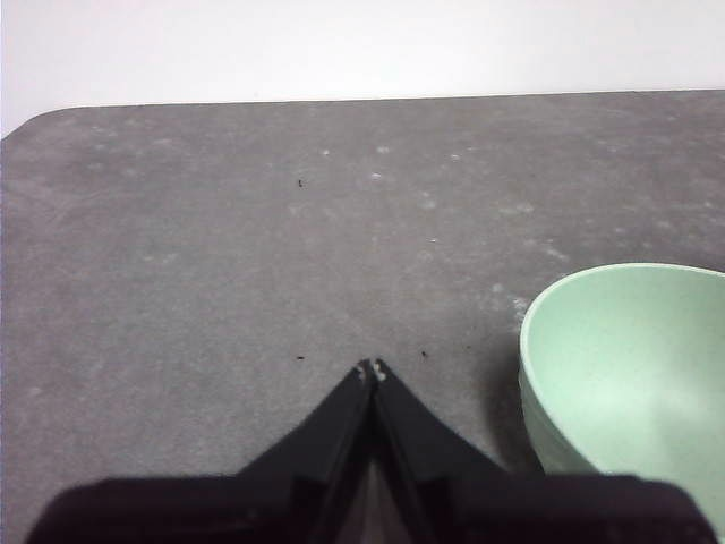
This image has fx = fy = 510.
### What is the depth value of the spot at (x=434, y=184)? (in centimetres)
51.2 centimetres, roughly.

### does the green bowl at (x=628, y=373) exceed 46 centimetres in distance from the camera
no

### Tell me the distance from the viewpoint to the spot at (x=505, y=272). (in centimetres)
Its depth is about 38.5 centimetres.

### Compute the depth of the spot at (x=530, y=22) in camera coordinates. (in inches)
Maybe 28.0 inches.

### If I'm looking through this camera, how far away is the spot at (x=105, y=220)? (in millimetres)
It's about 439 millimetres away.

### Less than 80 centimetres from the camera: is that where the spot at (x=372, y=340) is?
yes

